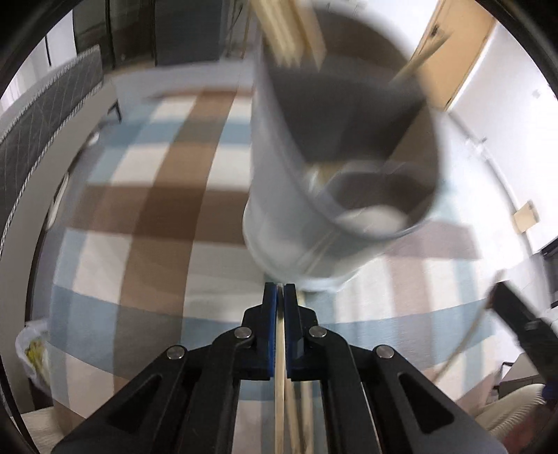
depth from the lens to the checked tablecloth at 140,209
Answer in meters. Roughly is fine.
It's 0.18 m away.
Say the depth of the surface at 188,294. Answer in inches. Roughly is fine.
About 6 in.
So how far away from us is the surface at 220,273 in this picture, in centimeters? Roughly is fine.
The depth is 17 cm.
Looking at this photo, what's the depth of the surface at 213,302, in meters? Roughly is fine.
I'd say 0.16 m.
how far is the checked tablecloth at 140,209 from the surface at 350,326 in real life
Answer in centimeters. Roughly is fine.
Approximately 23 cm.
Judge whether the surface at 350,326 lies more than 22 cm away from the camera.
No.
